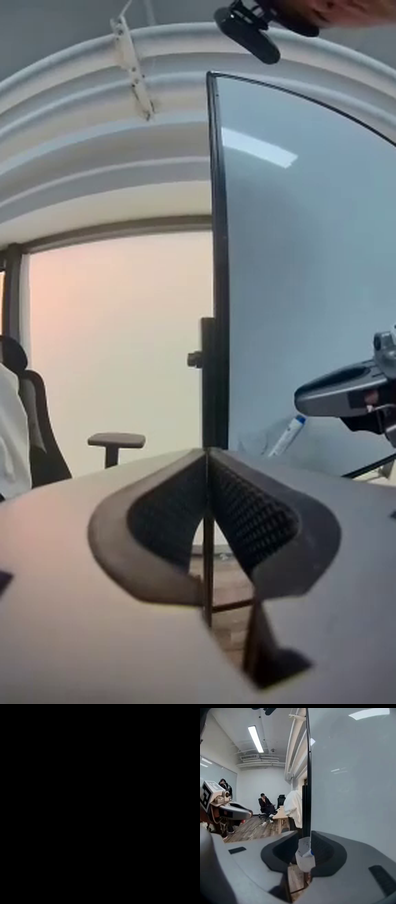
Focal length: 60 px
How far is the spot at pixel (320, 821) from me, looking through this camera? Roughly is fine. Say it as you would aloud.
fifteen centimetres
Which of these is closer to the viewer: the spot at pixel (316, 823) or the spot at pixel (341, 829)?
the spot at pixel (341, 829)
Tell me which of the spot at pixel (332, 766) and the spot at pixel (352, 799) is more distant from the lens.
the spot at pixel (332, 766)
The spot at pixel (312, 807) is how far from the camera? Roughly is fine. Say it as you would aloud.
nineteen centimetres
Depth estimate for the spot at pixel (310, 819), please. Roughly is fine. Say it as you would aloud.
twenty centimetres
